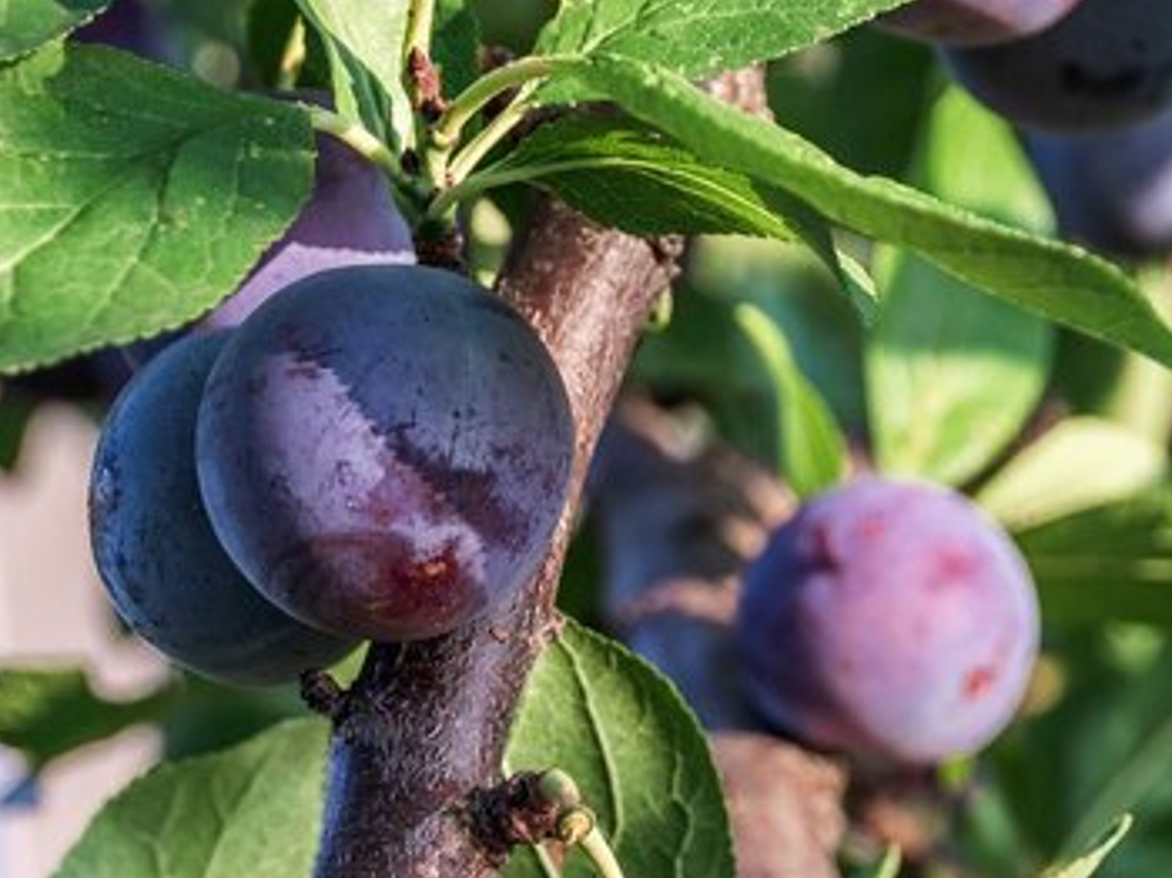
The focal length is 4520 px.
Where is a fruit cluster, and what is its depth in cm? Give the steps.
Position in the image: (329, 454)
Edge pixels: (142, 635), (497, 299)
Size in the image = sqrt((497 - 142)**2 + (635 - 299)**2) = 489 px
Actual size ~ 4.8 cm
Depth = focal length * actual size / size in the image = 4520 * 4.8 / 489 = 44.4 cm
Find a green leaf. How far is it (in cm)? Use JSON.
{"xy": [902, 212], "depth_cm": 40.2}
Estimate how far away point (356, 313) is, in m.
0.443
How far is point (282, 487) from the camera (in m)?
0.445
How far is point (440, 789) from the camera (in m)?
0.458
